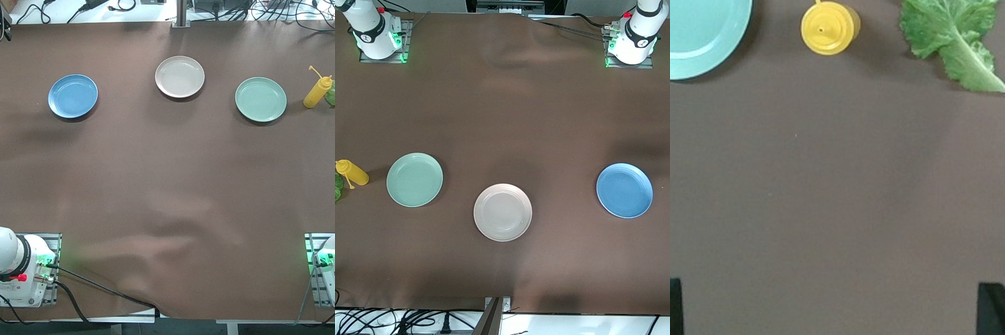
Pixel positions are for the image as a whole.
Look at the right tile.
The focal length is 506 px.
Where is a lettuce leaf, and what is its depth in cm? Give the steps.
Position in the image: (951, 16)
Edge pixels: (901, 30), (993, 21)
Size in pixels = √((993 − 901)² + (30 − 21)²) = 92 px
True size ≈ 10.6 cm
Depth = focal length × true size / size in pixels = 506 × 10.6 / 92 = 58.3 cm
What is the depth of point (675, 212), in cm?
64.0
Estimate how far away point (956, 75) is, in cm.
57.6
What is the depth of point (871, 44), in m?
0.594
